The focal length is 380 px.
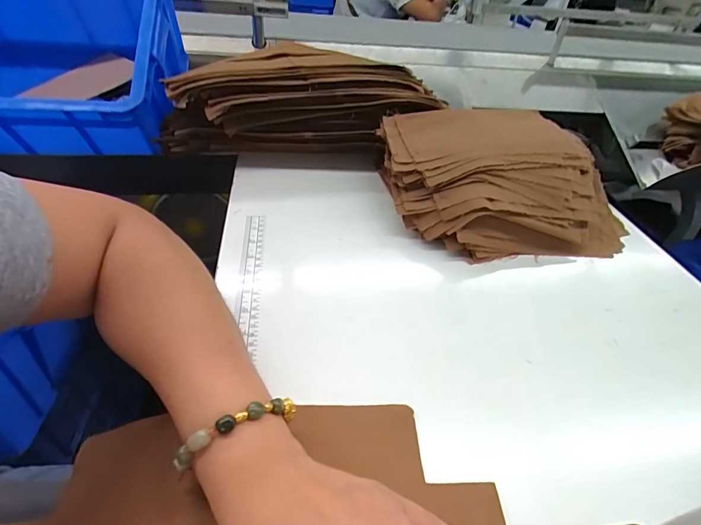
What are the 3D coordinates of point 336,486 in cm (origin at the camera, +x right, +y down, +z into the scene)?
(-0.8, 12.5, 21.0)

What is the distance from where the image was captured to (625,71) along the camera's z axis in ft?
3.172

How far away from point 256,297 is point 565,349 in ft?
1.270

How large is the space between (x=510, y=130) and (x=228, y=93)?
0.359m

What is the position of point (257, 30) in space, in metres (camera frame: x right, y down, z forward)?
(-0.191, -0.477, 0.774)

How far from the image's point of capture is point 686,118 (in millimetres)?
827

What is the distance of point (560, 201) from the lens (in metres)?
0.436

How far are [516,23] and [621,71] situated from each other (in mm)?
866

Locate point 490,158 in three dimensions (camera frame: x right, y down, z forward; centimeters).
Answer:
(16.0, -11.9, 42.9)

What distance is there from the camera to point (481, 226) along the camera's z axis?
41.6 cm

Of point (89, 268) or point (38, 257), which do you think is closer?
point (38, 257)

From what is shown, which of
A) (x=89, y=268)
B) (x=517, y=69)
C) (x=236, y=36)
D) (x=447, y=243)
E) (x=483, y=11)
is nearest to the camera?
(x=89, y=268)

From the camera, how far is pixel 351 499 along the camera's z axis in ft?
0.667

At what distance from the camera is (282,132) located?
1.695 ft

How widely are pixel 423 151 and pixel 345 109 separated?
146 millimetres

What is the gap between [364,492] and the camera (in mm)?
211

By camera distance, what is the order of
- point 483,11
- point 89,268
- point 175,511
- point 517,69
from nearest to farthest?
point 175,511 → point 89,268 → point 517,69 → point 483,11

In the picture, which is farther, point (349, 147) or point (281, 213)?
point (349, 147)

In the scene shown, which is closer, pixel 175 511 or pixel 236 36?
pixel 175 511

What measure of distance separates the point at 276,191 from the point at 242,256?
97 mm

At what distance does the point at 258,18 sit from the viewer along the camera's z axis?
0.734 metres

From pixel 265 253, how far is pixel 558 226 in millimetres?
350

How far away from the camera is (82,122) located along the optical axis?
0.492 metres
